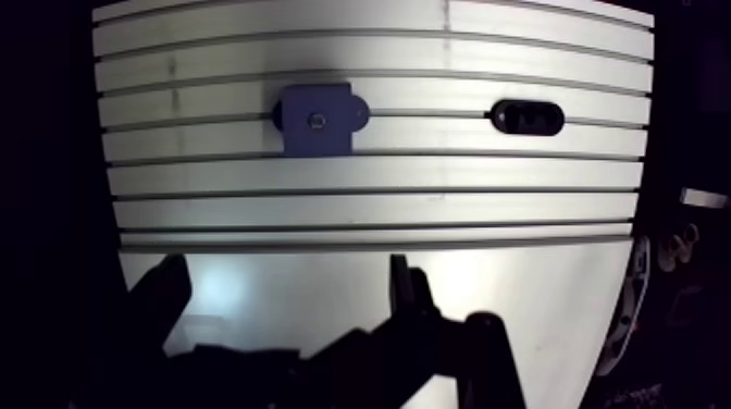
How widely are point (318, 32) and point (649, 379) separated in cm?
271.6

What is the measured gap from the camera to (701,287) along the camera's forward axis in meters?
1.810

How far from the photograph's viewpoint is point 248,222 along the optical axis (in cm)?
54.5

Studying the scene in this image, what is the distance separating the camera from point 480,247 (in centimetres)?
56.1

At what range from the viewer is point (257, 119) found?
501 millimetres

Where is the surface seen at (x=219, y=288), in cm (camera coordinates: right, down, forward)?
(-20.3, 10.5, 56.7)

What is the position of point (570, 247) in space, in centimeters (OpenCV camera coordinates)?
(31.0, 4.7, 56.2)

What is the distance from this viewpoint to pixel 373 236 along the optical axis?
557 mm

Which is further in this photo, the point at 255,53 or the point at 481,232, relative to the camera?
the point at 481,232

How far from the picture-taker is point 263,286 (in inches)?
22.36

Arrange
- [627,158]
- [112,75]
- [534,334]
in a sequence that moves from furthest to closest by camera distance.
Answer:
1. [534,334]
2. [627,158]
3. [112,75]

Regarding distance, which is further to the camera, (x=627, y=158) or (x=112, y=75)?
(x=627, y=158)

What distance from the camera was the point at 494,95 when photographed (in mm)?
496

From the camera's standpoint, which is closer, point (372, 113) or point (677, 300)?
point (372, 113)

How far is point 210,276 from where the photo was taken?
563mm

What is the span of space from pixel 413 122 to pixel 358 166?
0.293ft

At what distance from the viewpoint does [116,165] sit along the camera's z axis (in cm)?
51.3

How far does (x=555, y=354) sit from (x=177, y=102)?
701 millimetres

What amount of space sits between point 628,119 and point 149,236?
719 mm

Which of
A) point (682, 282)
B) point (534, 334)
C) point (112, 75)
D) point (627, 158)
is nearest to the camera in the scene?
point (112, 75)

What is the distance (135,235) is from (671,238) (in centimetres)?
207.6

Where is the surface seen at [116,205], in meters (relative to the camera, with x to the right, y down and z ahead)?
(-0.354, -0.016, 0.530)

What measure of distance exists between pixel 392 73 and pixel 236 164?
0.227m
